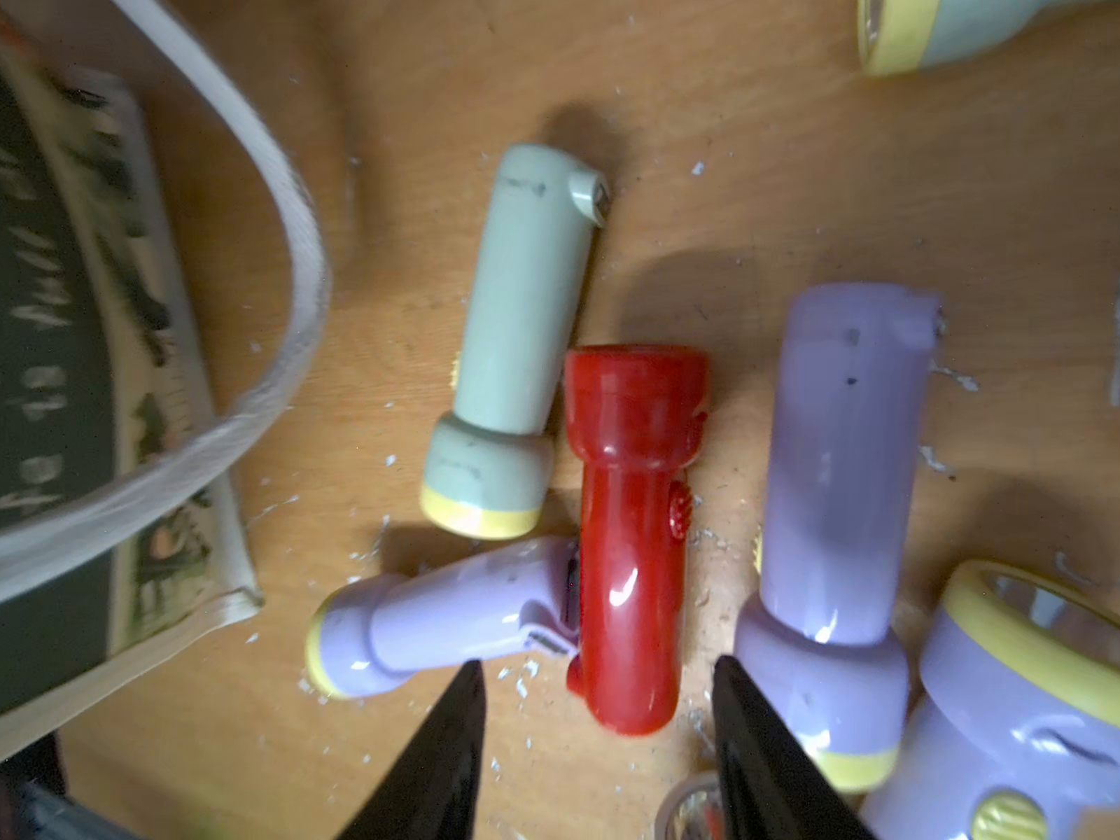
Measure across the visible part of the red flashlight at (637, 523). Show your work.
Real size ≈ 11.4 cm
Edges: (637, 345), (637, 736)
Size in pixels = 736 − 345 = 391 px
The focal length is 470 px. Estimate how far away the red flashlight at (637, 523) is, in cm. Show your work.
Depth = focal length × real size / size in pixels = 470 × 11.4 / 391 = 13.7 cm
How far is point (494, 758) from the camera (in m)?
0.219
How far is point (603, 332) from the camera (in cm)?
17.4
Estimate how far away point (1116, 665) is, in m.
0.099
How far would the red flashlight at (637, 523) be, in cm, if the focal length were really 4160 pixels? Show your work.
Depth = focal length × real size / size in pixels = 4160 × 11.4 / 391 = 121.3 cm
